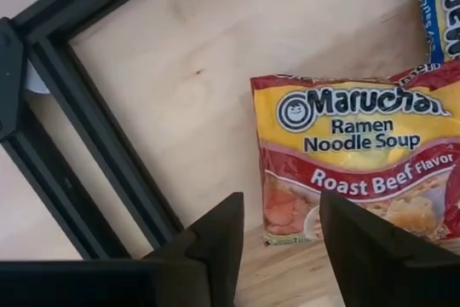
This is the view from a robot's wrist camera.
### How far past the fingertips, in the pointing direction, is the black frame rail at (97, 146)?
8.9 centimeters.

### Where does the black frame rail at (97, 146) sit laterally compared with the fingertips?
12.7 centimeters left.

